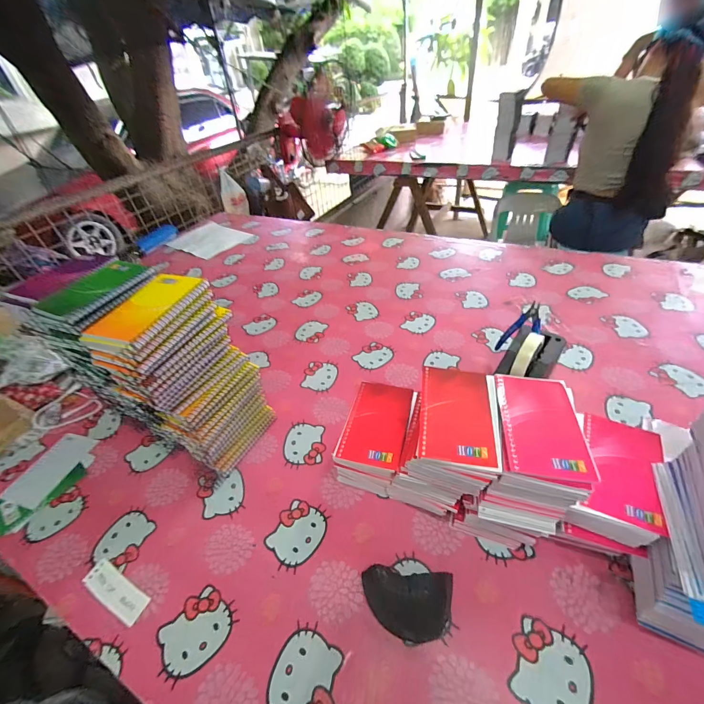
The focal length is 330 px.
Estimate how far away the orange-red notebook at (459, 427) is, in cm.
38.7
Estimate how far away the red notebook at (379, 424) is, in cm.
46.0
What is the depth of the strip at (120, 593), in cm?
43.9
